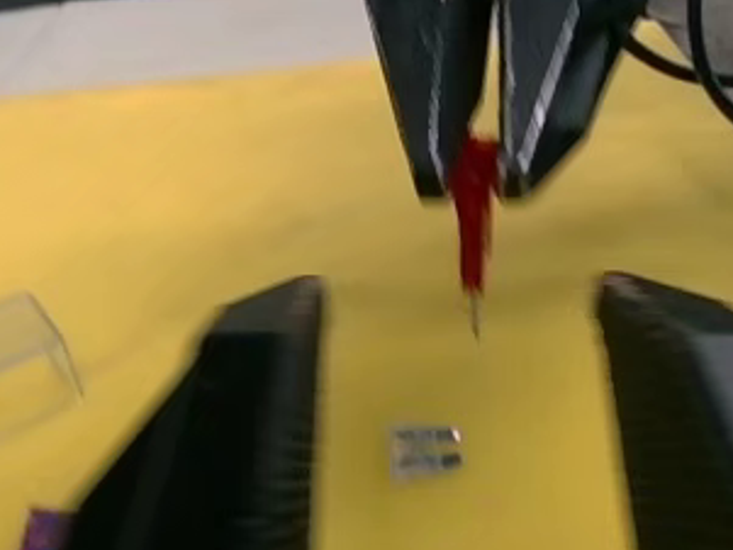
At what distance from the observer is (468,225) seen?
0.365 feet

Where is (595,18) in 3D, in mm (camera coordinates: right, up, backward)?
(25, 29, -106)

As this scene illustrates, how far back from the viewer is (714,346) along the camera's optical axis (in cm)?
7.6

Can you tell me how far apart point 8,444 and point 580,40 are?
0.220 metres

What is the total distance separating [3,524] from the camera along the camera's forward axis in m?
0.246

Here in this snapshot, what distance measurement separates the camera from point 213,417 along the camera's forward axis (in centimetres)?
7.3

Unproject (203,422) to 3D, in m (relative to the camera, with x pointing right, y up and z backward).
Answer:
(-0.012, -0.011, -0.073)

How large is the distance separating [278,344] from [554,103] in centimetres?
4.0

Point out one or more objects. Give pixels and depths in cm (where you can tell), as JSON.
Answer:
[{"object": "greyish fuse", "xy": [424, 449], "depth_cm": 24.3}, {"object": "purple fuse", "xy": [47, 539]}]

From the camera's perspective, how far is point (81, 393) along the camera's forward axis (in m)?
0.283

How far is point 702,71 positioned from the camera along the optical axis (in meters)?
0.352

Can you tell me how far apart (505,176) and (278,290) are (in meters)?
0.026

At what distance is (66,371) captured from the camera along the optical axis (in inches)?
11.49

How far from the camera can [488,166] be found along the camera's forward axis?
0.102 metres
